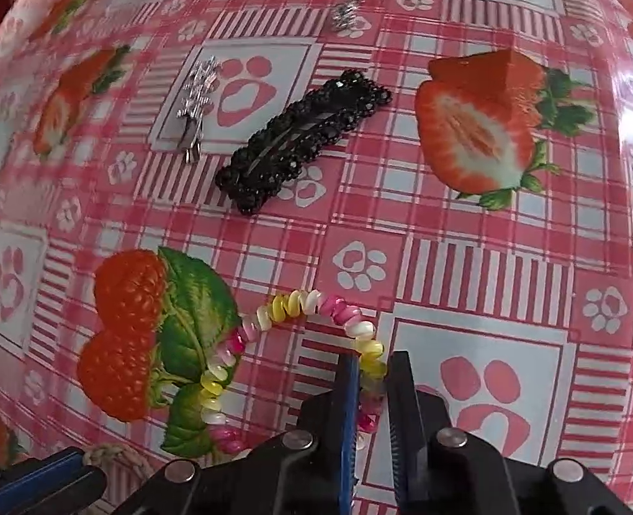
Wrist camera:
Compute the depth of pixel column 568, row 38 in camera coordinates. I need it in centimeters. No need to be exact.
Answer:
15cm
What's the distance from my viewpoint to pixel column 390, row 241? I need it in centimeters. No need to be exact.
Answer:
14cm
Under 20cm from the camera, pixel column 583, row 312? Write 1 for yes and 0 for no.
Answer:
1
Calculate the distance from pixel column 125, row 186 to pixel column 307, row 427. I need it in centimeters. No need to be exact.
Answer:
15cm
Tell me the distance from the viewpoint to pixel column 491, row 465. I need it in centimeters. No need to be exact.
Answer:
6cm
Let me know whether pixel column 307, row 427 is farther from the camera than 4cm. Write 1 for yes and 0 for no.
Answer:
1
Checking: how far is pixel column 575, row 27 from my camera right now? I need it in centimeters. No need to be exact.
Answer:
15cm
